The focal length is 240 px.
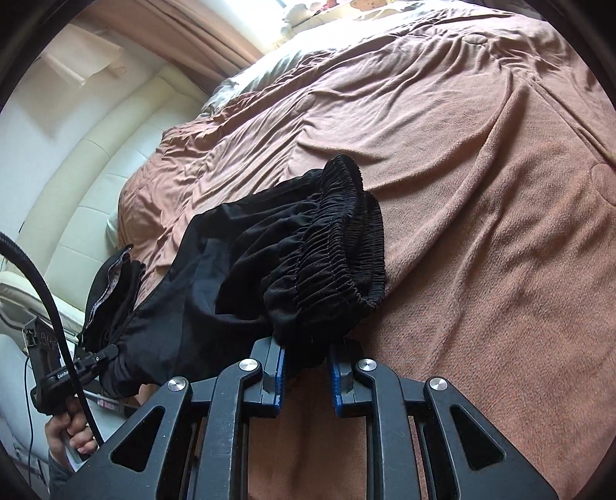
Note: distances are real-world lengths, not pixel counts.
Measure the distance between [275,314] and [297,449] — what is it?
0.106 meters

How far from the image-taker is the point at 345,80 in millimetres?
364

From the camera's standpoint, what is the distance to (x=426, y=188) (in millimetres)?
172

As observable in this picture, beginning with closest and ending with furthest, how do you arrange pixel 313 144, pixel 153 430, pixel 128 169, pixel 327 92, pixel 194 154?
pixel 153 430 < pixel 313 144 < pixel 327 92 < pixel 194 154 < pixel 128 169

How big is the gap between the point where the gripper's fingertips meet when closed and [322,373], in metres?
0.042

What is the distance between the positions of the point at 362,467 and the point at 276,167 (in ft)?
1.270

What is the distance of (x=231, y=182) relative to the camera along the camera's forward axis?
1.498 ft

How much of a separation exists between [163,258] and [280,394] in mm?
539

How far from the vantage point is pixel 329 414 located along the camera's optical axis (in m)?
0.135

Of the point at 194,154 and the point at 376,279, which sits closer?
the point at 376,279

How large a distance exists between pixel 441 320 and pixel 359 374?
0.076 meters

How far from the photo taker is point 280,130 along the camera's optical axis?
44.7 centimetres

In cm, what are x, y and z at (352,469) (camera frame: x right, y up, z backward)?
(2.6, -12.1, -10.6)

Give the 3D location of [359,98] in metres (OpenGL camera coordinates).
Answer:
(0.084, 0.282, -0.337)

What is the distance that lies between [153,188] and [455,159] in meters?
0.878

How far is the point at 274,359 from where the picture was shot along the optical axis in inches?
3.52

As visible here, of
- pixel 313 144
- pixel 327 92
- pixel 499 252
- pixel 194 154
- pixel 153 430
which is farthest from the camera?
pixel 194 154

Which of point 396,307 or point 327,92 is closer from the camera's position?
point 396,307

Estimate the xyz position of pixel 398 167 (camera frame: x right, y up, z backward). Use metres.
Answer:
(0.083, 0.091, -0.203)

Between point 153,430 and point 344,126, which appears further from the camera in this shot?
point 344,126

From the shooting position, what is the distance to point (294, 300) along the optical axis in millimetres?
106

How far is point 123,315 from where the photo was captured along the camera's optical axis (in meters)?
0.481

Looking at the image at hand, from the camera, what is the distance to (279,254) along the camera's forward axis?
13.0 centimetres

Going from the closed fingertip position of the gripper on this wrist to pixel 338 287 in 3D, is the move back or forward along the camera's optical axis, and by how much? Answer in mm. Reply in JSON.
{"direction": "back", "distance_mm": 30}

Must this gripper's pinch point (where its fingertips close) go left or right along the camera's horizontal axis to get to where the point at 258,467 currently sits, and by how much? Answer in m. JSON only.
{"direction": "left", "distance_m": 0.040}

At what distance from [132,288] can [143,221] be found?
0.922ft

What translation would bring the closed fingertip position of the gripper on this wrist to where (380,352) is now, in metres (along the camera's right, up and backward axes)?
(0.043, -0.017, -0.011)
